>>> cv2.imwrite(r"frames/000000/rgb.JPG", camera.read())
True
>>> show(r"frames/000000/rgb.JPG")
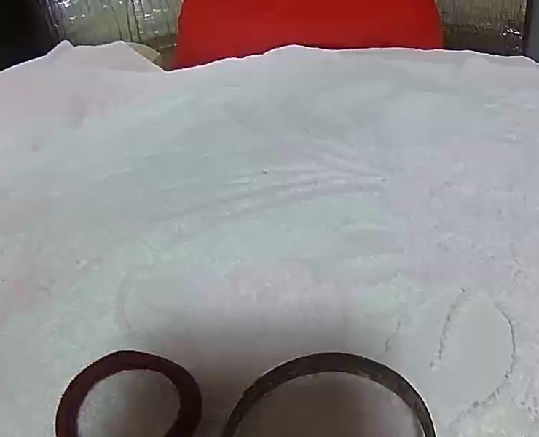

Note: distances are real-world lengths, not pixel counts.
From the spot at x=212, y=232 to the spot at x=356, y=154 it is 10 cm.
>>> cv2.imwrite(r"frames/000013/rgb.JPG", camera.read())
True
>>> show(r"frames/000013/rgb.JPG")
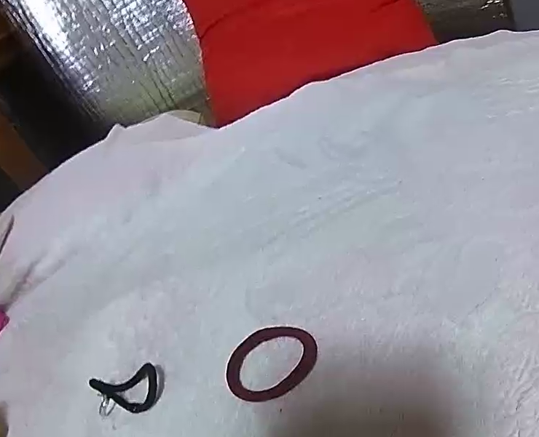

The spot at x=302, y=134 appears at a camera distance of 49 cm.
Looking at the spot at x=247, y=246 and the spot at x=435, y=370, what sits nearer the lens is the spot at x=435, y=370.
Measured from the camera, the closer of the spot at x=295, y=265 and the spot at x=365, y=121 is the spot at x=295, y=265.
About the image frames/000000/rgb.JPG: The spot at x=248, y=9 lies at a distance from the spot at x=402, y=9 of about 22 cm.
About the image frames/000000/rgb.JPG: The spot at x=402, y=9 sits 60 cm from the camera.
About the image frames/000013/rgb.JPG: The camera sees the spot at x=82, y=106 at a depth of 111 cm.
